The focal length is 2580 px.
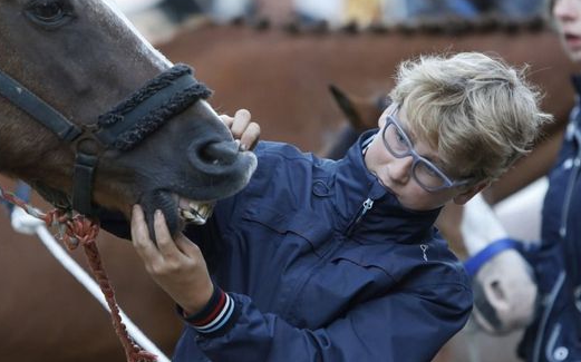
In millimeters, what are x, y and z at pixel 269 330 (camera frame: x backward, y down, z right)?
(-4375, 253, -36)

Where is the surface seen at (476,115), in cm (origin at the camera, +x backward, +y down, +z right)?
(-467, -12, 34)

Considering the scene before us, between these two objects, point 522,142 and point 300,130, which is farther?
point 300,130

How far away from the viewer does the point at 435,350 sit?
15.3 feet

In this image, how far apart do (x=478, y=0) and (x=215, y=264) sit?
29.5 ft

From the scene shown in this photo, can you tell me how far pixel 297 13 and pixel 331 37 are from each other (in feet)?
13.5

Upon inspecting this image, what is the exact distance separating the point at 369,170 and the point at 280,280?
0.29 m

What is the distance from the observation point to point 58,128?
17.0 feet

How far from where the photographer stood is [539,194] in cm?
962

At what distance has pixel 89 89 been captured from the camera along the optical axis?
17.1 ft

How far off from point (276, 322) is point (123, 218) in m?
0.92

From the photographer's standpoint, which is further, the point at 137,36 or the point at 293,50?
the point at 293,50

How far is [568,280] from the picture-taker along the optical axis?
21.7 ft

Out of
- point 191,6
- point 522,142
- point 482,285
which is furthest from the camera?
point 191,6

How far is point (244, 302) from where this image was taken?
175 inches

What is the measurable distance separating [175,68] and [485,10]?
28.5 ft

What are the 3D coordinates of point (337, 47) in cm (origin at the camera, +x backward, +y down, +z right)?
(-940, -49, 17)

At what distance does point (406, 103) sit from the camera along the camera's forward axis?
4795 millimetres

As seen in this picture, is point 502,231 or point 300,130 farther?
point 300,130

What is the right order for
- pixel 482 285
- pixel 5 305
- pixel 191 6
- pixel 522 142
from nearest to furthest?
pixel 522 142
pixel 482 285
pixel 5 305
pixel 191 6

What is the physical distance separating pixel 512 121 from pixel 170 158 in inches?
27.1

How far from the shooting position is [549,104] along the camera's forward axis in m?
9.37

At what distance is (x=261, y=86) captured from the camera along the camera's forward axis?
886cm
